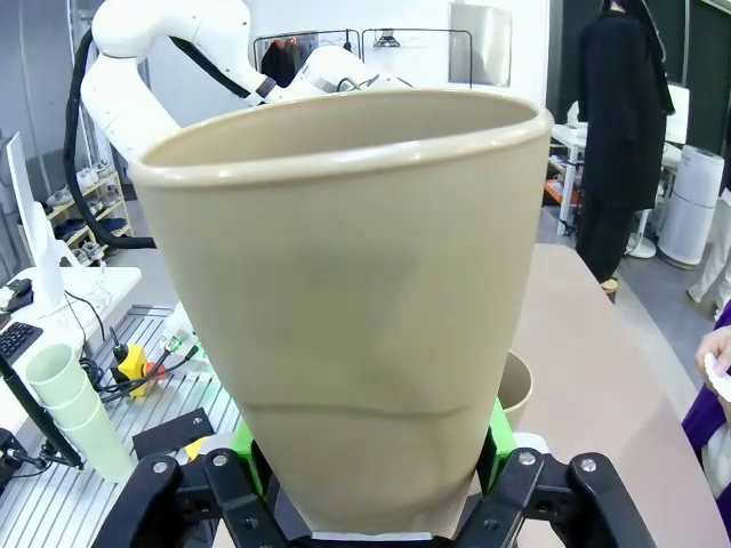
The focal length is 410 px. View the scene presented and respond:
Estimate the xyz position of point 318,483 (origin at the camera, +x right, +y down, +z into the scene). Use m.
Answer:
(-0.014, 0.051, 0.097)

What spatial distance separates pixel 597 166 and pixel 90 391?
2191mm

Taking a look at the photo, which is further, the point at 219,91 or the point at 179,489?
the point at 219,91

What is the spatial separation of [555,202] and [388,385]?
3453mm

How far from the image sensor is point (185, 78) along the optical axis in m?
3.447

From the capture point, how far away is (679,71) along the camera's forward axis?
10.268 ft

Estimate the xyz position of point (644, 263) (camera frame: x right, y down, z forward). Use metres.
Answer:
(1.941, -0.153, 2.502)

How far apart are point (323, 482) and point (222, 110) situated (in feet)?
13.852

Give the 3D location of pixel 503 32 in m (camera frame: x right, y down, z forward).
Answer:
(1.231, -2.359, 3.247)

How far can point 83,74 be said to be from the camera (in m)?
0.545

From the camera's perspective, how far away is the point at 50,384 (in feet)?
1.366

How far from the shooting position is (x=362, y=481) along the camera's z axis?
0.307 ft

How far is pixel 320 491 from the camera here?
0.329 feet

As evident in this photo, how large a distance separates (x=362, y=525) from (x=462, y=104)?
0.122 m

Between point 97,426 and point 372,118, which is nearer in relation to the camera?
point 372,118

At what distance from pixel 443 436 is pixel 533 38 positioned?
4256 millimetres

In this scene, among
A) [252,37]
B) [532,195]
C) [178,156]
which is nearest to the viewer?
[532,195]

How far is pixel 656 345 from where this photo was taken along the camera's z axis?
178.7 centimetres

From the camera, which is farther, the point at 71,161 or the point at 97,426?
the point at 71,161

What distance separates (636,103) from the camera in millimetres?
1526

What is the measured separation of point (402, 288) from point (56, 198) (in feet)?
10.400

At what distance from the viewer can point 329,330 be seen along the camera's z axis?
65mm

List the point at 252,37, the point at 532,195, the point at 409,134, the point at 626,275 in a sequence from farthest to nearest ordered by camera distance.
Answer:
the point at 252,37 → the point at 626,275 → the point at 409,134 → the point at 532,195
